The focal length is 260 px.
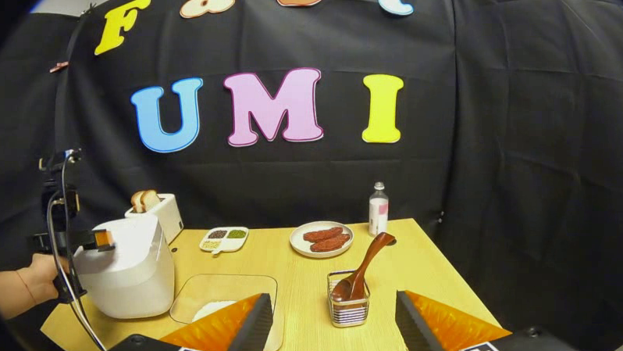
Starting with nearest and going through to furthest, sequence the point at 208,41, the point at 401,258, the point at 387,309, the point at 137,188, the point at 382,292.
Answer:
the point at 387,309
the point at 382,292
the point at 401,258
the point at 208,41
the point at 137,188

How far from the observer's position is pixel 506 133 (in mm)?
672

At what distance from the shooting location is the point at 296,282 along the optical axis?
0.570 meters

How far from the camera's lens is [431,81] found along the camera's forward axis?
33.83 inches

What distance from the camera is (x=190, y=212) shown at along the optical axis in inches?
37.83

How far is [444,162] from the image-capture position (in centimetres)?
96.1

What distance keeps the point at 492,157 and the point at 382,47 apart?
2.083 feet

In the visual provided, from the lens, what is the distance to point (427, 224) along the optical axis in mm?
1042

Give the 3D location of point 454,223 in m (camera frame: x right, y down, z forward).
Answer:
(0.631, 0.240, 0.950)

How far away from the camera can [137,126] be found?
0.821 m

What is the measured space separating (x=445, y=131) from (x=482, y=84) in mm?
290

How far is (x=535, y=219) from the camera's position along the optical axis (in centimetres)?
56.0

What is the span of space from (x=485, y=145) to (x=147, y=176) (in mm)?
1364

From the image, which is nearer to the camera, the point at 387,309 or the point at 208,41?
the point at 387,309

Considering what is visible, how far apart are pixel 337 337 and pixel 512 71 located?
104.1cm

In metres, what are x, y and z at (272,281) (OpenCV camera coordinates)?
(-0.102, 0.301, 0.571)

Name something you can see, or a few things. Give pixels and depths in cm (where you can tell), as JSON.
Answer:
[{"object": "small bottle", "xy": [379, 208], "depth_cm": 72.4}, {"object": "cooker", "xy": [126, 273]}, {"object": "wire chopstick holder", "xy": [348, 304]}, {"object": "wooden spoon", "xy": [364, 266], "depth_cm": 45.4}]

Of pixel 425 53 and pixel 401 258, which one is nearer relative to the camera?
pixel 401 258
